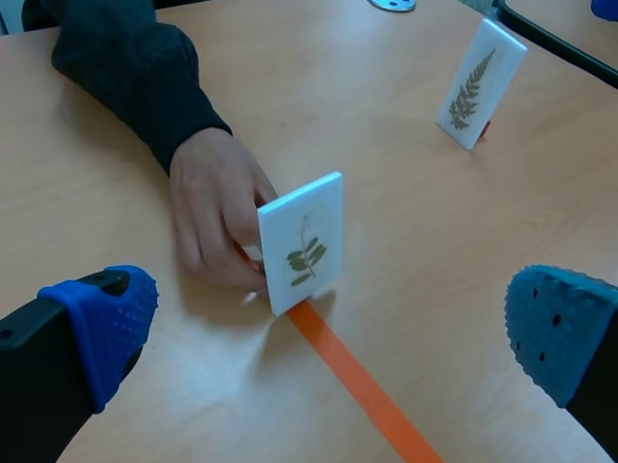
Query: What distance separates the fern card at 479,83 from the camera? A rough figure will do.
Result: 44cm from the camera.
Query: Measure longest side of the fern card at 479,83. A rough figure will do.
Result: About 11cm, I think.
